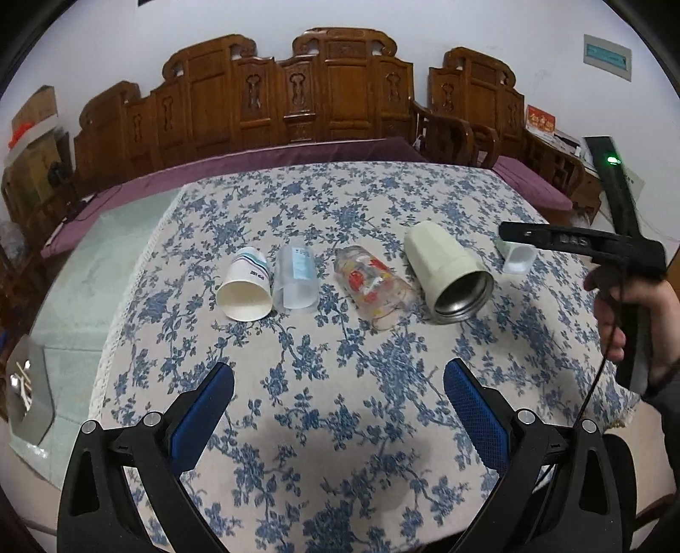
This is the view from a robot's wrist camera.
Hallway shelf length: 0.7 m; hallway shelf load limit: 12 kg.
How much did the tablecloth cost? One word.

Unknown

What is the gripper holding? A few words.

Nothing, it's empty

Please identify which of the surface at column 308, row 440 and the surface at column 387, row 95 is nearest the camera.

The nearer one is the surface at column 308, row 440.

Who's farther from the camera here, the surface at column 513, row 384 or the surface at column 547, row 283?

The farther one is the surface at column 547, row 283.

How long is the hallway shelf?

The hallway shelf is 0.7 m long.

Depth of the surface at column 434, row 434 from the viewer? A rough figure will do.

It's about 23 cm away.

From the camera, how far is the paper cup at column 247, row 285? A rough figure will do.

Around 29 cm.

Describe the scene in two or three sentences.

Several cups and containers lie on their sides on a table covered with a blue and white floral cloth. Open gripper jaws are in the foreground, and a hand on the right holds a black device with a green light. Carved wooden seating stands against a white wall behind the table.

